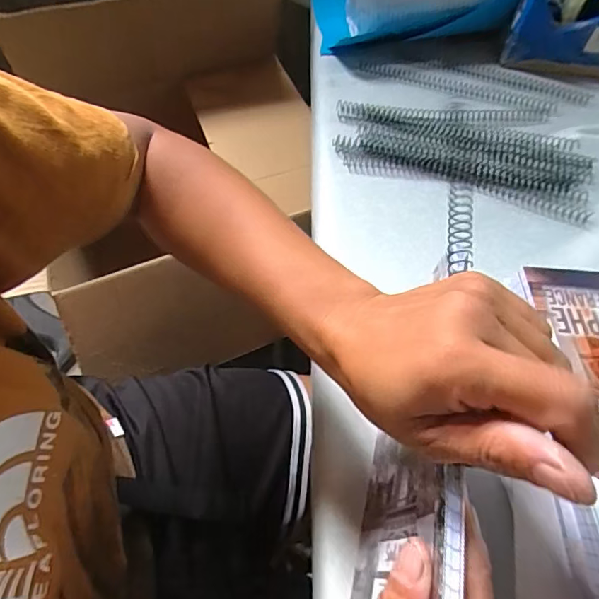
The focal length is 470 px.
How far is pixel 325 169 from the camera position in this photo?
1.603 feet

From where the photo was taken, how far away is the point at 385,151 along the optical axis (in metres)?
0.50

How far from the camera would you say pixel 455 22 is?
0.55 metres

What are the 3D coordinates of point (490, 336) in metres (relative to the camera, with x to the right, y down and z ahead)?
(0.068, 0.011, 0.184)

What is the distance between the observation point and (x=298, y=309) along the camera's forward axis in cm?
24.7

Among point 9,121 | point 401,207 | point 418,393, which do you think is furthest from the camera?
point 401,207

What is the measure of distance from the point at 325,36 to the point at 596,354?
0.51 meters

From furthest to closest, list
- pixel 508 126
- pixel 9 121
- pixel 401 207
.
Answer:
pixel 508 126
pixel 401 207
pixel 9 121

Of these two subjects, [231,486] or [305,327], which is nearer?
[305,327]

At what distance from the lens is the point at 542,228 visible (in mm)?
463

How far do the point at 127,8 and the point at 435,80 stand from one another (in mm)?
402

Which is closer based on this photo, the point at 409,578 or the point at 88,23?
the point at 409,578

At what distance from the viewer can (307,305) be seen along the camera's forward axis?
9.69 inches

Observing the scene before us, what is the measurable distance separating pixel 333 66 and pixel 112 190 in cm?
41.9

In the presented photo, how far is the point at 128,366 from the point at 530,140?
53.8 centimetres

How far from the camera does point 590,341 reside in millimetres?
304

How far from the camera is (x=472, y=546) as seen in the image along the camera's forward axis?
0.20 meters

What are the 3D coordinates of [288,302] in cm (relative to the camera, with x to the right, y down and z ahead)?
(-0.7, -0.1, 24.9)

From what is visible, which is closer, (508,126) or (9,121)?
(9,121)

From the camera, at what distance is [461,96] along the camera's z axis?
0.54m

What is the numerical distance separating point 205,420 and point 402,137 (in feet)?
1.19

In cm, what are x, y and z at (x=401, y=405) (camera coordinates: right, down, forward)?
(3.7, 3.8, 19.3)

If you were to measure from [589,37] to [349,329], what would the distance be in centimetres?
53.0
